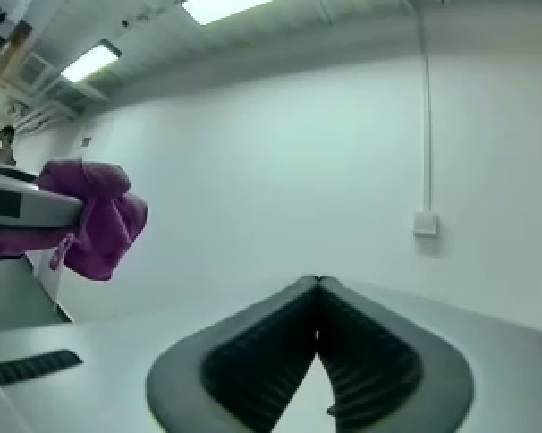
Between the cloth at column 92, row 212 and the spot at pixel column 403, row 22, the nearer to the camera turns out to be the cloth at column 92, row 212.
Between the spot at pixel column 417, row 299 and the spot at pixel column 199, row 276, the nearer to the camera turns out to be the spot at pixel column 417, row 299.
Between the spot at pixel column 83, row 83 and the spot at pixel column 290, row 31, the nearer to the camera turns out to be the spot at pixel column 290, row 31.
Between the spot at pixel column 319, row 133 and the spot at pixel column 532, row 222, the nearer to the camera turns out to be the spot at pixel column 532, row 222.
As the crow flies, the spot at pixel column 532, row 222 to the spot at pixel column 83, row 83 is 404.0 cm.
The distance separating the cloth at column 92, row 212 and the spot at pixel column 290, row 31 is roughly 179.3 cm.
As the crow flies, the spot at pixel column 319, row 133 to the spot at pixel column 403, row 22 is 79.4 cm.
